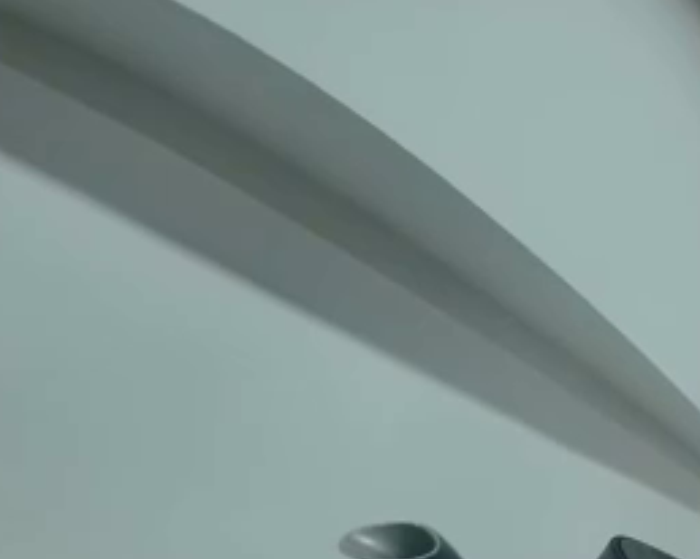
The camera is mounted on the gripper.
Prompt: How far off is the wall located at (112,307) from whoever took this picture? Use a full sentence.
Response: From the lens, the wall located at (112,307) is about 44.4 cm away.

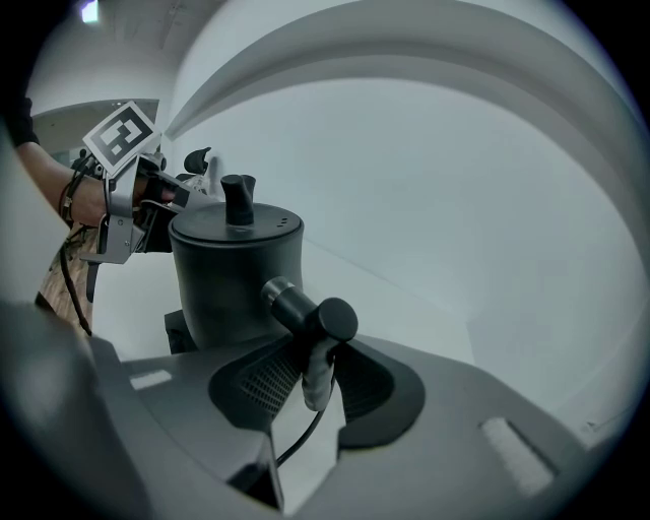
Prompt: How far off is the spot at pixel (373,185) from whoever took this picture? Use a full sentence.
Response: From the lens, the spot at pixel (373,185) is about 37.5 cm away.

